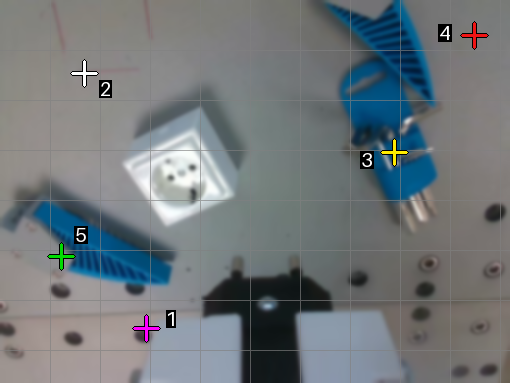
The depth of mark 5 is forty centimetres.
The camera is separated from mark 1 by forty-nine centimetres.
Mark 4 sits thirty-five centimetres from the camera.
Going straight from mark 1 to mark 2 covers twenty-six centimetres.
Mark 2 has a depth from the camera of thirty-seven centimetres.
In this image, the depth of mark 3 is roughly thirty-eight centimetres.
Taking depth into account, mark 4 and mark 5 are thirty-six centimetres apart.
